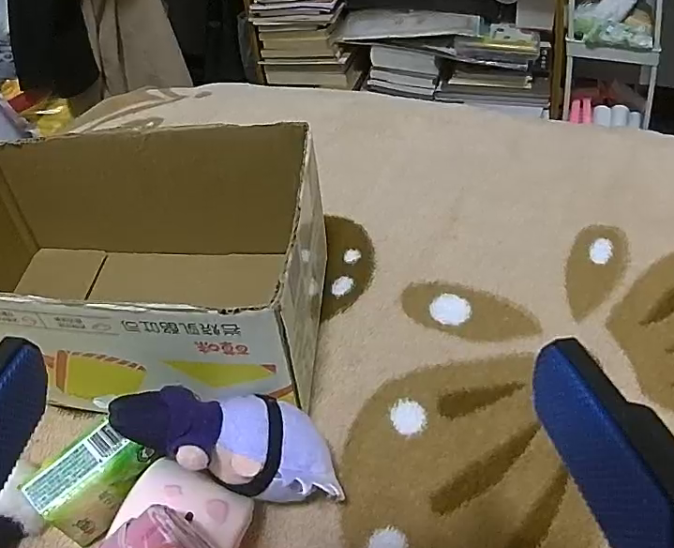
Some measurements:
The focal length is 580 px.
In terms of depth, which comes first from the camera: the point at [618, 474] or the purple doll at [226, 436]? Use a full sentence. For the point at [618, 474] versus the purple doll at [226, 436], closer to the camera is the point at [618, 474].
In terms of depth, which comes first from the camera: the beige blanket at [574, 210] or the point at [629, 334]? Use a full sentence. For the beige blanket at [574, 210] versus the point at [629, 334], closer to the camera is the point at [629, 334].
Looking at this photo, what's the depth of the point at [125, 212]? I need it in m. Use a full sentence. The camera is separated from the point at [125, 212] by 0.391 meters.
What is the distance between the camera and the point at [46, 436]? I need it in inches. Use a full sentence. Measured from the camera, the point at [46, 436] is 12.6 inches away.
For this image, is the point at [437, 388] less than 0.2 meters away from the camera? no
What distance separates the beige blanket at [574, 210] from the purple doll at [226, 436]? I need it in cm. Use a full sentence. The beige blanket at [574, 210] and the purple doll at [226, 436] are 32.0 centimeters apart.
